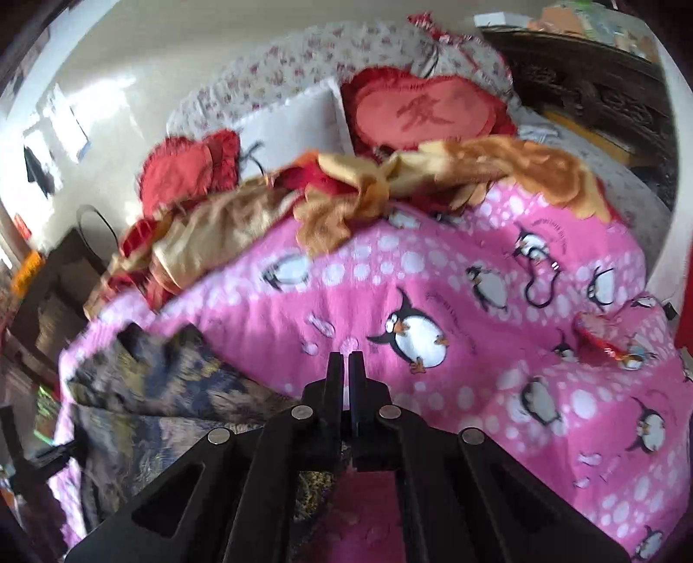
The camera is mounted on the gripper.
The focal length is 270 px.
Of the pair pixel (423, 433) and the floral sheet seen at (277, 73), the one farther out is the floral sheet seen at (277, 73).
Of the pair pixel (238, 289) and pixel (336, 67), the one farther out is pixel (336, 67).
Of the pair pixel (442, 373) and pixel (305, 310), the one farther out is pixel (305, 310).
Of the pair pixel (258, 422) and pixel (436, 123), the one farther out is pixel (436, 123).
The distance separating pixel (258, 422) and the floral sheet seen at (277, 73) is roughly 783 millimeters.
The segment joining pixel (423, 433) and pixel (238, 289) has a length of 210 millimeters.
